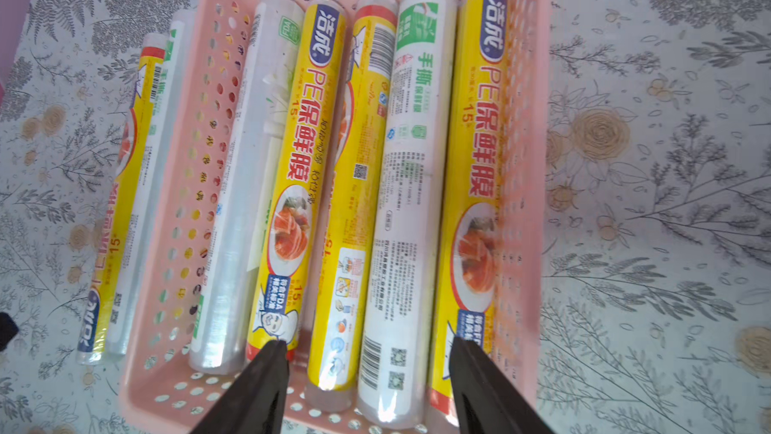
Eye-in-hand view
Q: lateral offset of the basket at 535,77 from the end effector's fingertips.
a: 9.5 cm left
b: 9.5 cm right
b

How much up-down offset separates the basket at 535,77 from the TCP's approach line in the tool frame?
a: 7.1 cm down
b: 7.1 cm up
b

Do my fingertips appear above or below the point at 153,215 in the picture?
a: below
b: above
a

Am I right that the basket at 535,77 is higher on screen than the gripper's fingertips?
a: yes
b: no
a

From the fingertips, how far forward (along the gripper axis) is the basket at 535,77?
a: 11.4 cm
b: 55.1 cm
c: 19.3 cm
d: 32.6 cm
a

